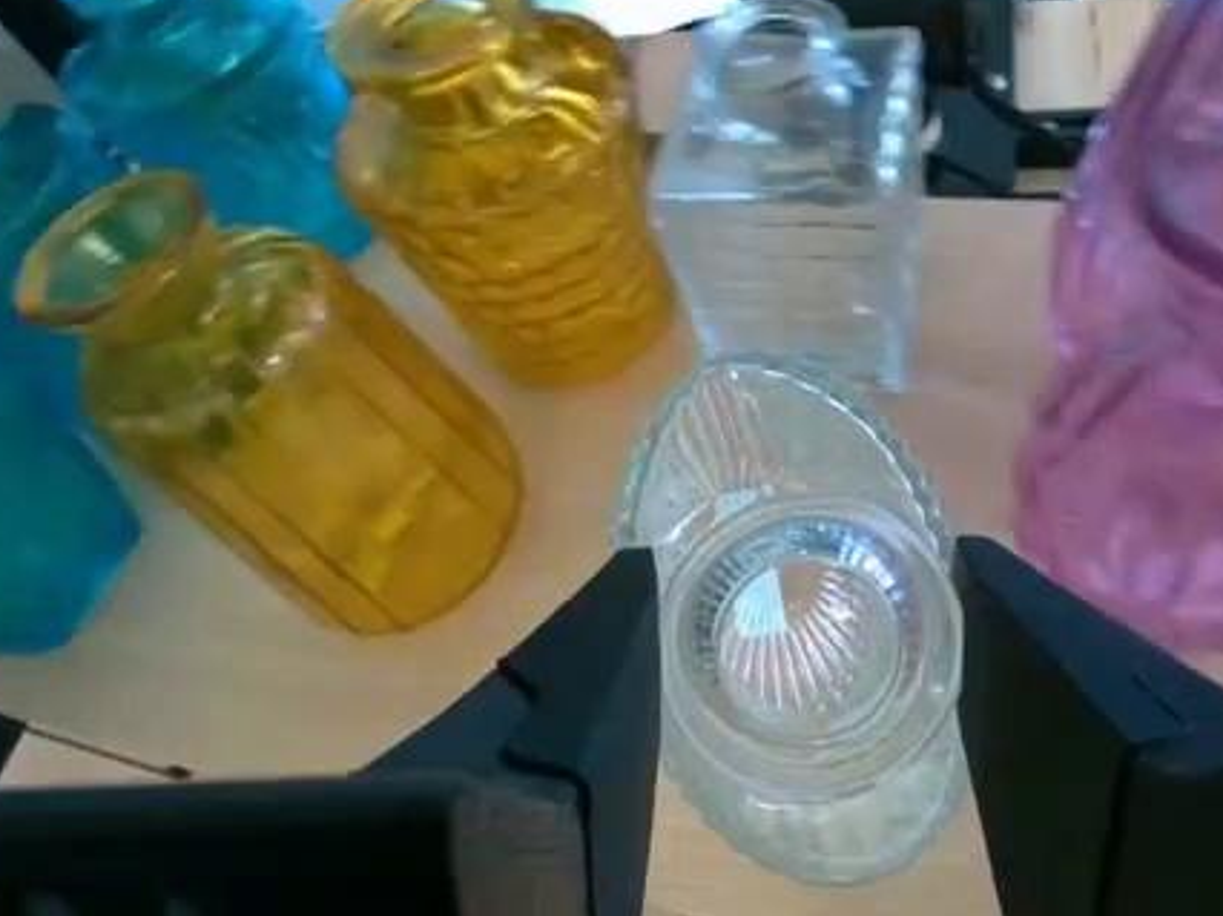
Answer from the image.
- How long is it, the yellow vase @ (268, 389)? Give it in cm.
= 11.6
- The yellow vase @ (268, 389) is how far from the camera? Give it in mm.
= 178
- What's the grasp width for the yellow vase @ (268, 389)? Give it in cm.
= 5.6
